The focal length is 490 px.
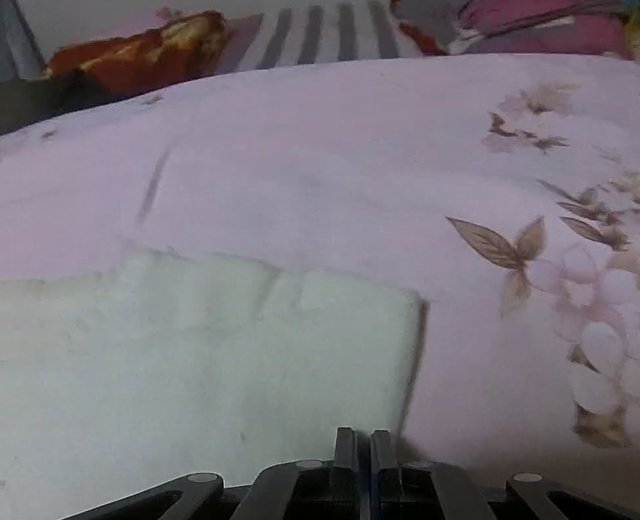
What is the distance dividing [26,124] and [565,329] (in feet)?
3.606

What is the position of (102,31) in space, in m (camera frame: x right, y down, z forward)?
(-0.830, -0.884, 1.578)

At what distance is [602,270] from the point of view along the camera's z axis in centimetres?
20.2

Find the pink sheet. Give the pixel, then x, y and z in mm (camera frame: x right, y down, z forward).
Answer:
(591, 200), at (147, -37, 237)

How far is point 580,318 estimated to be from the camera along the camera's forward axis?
0.614ft

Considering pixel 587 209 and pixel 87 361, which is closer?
pixel 87 361

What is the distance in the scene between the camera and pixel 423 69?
1.200ft

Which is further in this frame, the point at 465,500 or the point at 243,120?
the point at 243,120

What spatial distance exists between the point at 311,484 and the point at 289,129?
0.855 ft

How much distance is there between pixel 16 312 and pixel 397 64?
32.7 cm

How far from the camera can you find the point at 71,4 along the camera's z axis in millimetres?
1489

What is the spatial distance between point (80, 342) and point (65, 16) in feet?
6.083

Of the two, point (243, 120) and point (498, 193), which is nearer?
point (498, 193)

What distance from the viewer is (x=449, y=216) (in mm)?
240

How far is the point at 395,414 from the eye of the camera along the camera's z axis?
0.163m

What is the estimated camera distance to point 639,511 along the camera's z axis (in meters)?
0.126

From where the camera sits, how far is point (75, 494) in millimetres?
152

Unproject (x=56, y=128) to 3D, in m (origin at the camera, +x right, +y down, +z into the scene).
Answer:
(-0.253, -0.133, 0.409)
